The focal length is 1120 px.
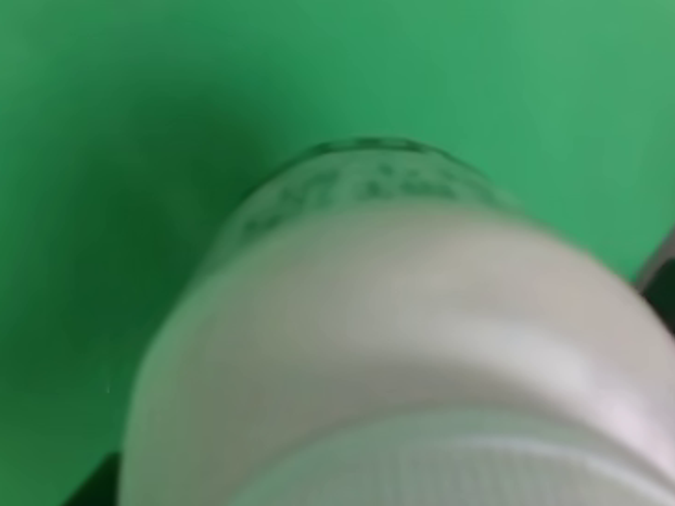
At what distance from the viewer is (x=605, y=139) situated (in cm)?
54.3

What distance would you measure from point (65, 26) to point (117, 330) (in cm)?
9.8

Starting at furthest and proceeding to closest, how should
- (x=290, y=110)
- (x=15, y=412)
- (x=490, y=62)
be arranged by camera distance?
(x=490, y=62) → (x=290, y=110) → (x=15, y=412)

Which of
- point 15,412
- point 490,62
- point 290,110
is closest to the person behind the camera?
point 15,412

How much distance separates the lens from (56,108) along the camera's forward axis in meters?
0.353

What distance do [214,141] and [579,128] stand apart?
0.687 feet

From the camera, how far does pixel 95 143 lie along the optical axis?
362mm

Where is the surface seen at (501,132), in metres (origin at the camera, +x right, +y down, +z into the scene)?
(0.072, -0.053, 0.493)

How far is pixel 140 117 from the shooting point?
37.3 centimetres

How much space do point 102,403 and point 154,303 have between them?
37 mm

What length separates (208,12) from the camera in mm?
392

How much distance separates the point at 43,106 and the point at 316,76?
113mm

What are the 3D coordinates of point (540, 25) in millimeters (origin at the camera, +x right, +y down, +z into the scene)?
(92, -104, 511)

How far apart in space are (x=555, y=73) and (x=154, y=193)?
22.5cm

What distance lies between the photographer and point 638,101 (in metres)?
0.562

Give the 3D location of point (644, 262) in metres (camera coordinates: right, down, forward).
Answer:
(0.154, 0.005, 0.566)

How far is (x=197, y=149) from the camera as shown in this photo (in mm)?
388

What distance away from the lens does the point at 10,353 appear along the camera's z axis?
342 millimetres

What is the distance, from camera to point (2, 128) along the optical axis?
1.120 ft

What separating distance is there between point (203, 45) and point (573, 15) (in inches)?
8.38

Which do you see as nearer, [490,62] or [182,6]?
[182,6]

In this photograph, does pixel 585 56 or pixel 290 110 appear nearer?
pixel 290 110
